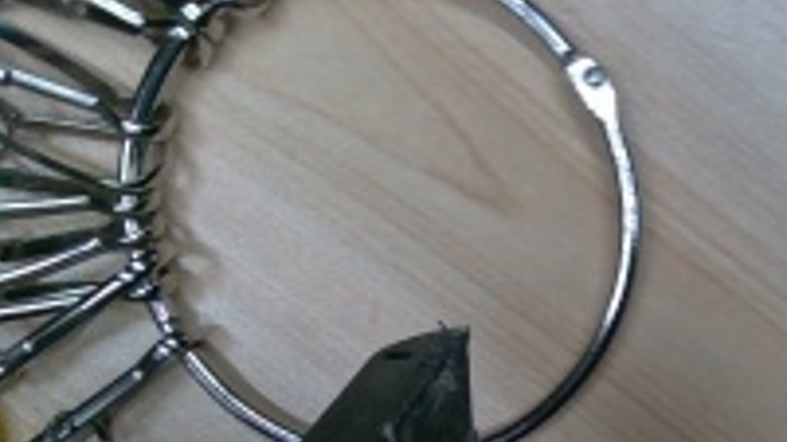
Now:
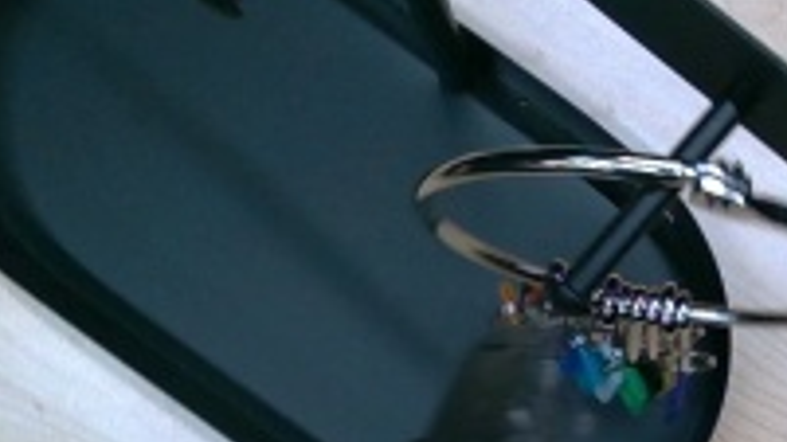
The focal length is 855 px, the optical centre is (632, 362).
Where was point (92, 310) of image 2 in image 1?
out of view
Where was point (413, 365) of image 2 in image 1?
out of view
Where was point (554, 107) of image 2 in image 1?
out of view
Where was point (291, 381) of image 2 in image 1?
out of view
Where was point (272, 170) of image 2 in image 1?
out of view
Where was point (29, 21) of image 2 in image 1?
out of view
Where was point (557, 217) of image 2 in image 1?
out of view
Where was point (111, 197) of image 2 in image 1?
out of view
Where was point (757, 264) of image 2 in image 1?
out of view
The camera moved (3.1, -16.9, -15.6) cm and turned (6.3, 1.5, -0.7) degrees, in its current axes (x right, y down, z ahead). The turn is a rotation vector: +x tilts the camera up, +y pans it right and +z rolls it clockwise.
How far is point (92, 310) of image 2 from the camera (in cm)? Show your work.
In image 1: out of view, so can't triangulate
Depth: about 30.1 cm
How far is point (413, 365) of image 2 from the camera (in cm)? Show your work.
In image 1: out of view, so can't triangulate
Depth: about 30.7 cm
